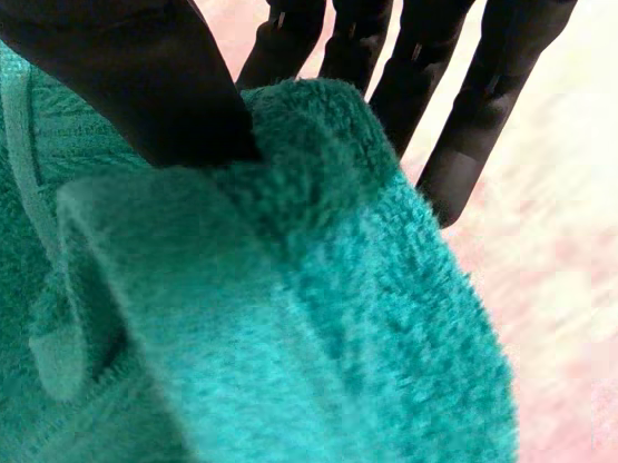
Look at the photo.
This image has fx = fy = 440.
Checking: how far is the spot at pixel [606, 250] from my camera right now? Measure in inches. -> 21.6 inches
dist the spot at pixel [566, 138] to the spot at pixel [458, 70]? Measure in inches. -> 6.4 inches
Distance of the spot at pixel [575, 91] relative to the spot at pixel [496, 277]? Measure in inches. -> 10.3 inches
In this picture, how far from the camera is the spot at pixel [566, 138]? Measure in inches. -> 21.9 inches
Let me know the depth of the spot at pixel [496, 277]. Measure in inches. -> 21.8 inches
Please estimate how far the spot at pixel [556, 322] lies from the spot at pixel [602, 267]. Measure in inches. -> 3.5 inches
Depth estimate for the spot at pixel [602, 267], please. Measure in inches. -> 21.6 inches
